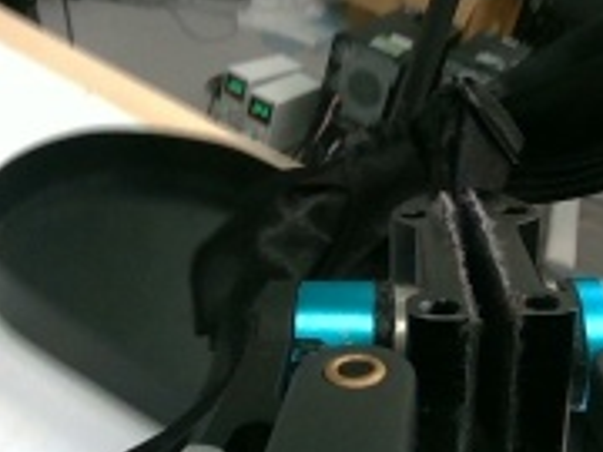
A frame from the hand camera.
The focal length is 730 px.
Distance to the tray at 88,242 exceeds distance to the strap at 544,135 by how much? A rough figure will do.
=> Roughly 20 centimeters.
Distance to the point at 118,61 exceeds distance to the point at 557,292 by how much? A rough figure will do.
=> Roughly 200 centimeters.
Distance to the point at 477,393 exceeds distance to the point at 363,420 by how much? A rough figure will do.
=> Roughly 2 centimeters.
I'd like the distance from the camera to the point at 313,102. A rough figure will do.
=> 179 centimeters.
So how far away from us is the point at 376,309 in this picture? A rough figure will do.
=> 9 centimeters, roughly.
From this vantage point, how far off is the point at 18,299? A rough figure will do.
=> That's 29 centimeters.
